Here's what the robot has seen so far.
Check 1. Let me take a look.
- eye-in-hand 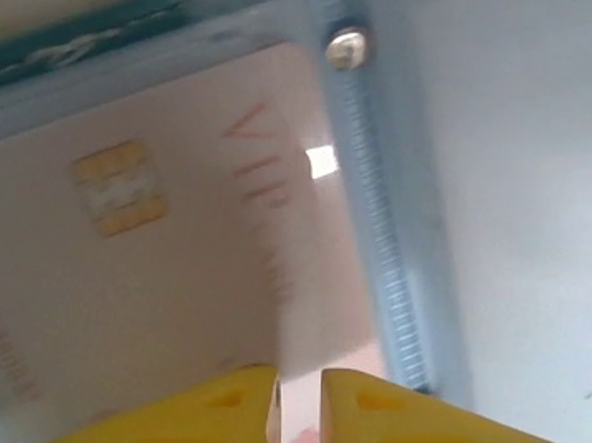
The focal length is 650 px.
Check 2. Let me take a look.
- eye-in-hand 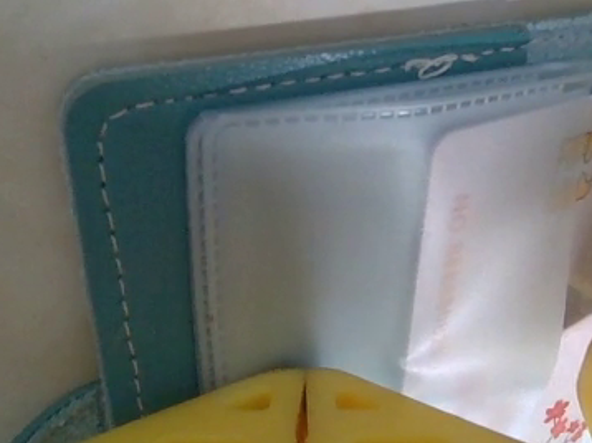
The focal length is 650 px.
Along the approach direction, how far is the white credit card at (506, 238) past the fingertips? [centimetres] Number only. 1.3
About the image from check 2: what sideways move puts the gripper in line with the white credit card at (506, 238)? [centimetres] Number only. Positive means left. -3.0
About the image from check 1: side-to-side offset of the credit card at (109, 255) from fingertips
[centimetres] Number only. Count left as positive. +2.5
